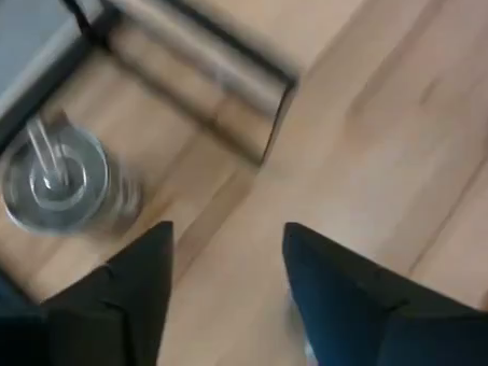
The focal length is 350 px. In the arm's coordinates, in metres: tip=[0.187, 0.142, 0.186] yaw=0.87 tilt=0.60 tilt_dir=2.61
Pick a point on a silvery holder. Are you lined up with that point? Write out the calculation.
Silvery holder: at (56, 181)
Going straight down, the gripper lands at: (237, 251)
Offset right in the image ≈ -0.117 m
Offset up in the image ≈ 0.044 m
Image right, in the arm's axes = (cos(yaw), sin(yaw)) = (cos(0.87), sin(0.87)) = (0.645, 0.764)
Image up, in the arm's axes = (-sin(yaw), cos(yaw)) = (-0.764, 0.645)
Move = offset right × image right + offset up × image up = -0.117 × (0.645, 0.764) + 0.044 × (-0.764, 0.645) = (-0.109, -0.061) m
Target = tip + move = (0.187, 0.142) + (-0.109, -0.061) = (0.078, 0.081) m
Distance to move = √((-0.109)² + (-0.061)²) = 0.125 m
Lined up (within 0.02 m)? 0.125 ≥ 0.02, so no
